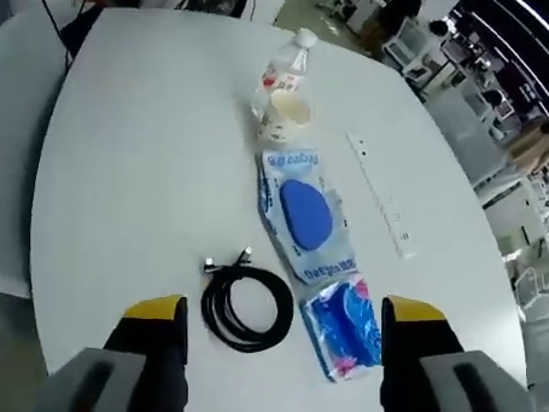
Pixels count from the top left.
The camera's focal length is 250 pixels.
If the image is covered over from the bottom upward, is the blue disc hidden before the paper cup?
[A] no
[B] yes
B
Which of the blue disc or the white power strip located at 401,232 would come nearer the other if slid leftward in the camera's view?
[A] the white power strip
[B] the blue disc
A
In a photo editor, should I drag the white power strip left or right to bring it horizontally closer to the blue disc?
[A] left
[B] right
A
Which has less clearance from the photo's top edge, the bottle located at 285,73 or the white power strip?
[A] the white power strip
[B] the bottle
B
